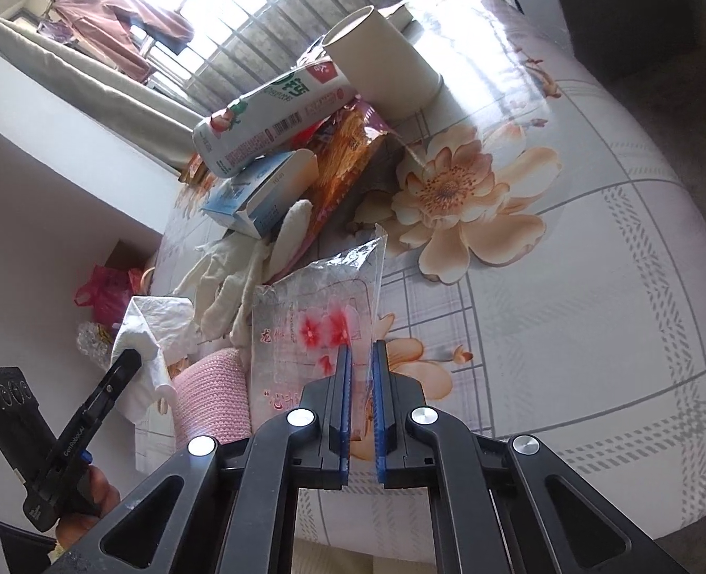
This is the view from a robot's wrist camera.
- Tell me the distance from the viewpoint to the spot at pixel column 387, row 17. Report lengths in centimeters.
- about 28.1 centimeters
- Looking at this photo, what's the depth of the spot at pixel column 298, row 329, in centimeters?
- about 16.9 centimeters
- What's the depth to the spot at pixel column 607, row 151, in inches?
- about 4.5 inches
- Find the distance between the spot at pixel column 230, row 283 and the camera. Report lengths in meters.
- about 0.233 meters
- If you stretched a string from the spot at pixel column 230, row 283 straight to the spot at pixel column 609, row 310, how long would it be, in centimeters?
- about 23.7 centimeters
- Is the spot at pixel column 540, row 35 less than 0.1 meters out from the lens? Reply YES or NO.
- NO
